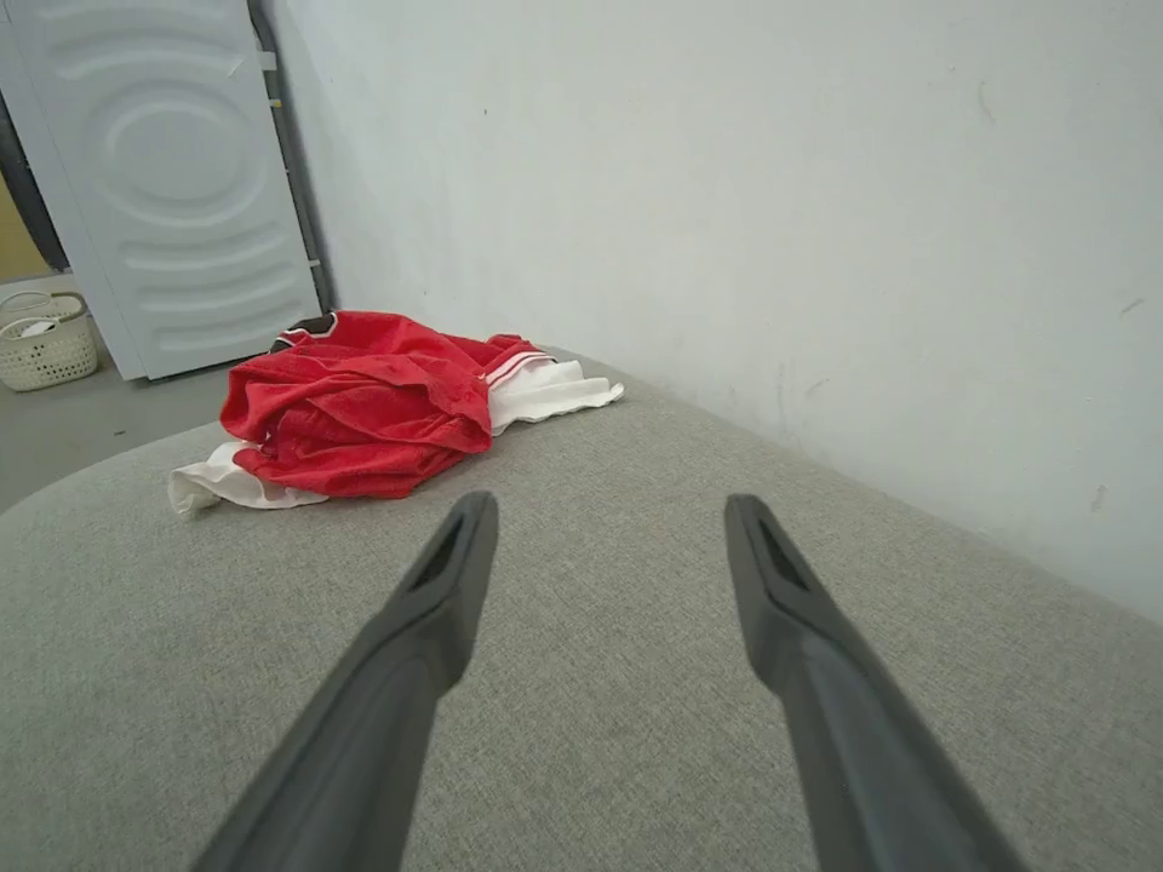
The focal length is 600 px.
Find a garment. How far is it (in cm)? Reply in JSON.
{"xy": [362, 413], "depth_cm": 37.1}
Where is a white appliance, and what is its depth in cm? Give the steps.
Pixel: (168, 181)
Endpoints: (45, 203), (273, 118)
Apparent size = √((273 - 45)² + (203 - 118)²) = 243 px
True size ≈ 50.8 cm
Depth = focal length × true size / apparent size = 600 × 50.8 / 243 = 125.4 cm
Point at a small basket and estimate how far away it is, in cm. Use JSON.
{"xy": [36, 340], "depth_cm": 148.5}
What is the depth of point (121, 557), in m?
0.334
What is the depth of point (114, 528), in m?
0.359
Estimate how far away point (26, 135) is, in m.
1.155
